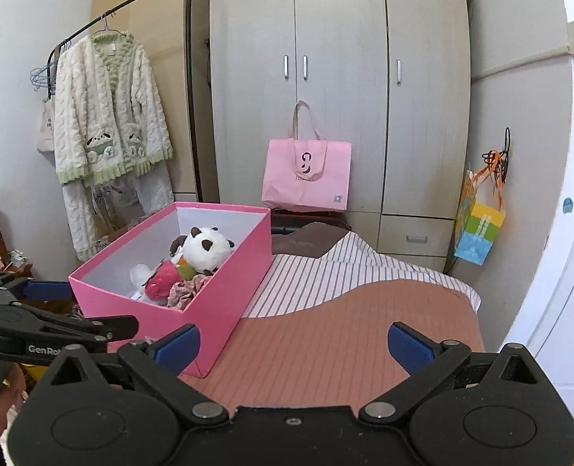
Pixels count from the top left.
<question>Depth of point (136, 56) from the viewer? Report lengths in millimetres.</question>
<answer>984 millimetres</answer>
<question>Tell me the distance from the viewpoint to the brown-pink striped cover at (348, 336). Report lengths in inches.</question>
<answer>14.6 inches</answer>
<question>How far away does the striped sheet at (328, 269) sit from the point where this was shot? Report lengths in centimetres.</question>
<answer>52.4 centimetres</answer>
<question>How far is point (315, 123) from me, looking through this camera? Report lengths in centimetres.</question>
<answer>107.1 centimetres</answer>
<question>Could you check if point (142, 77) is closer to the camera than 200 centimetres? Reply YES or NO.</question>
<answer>YES</answer>
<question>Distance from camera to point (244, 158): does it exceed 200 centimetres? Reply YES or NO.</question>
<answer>NO</answer>
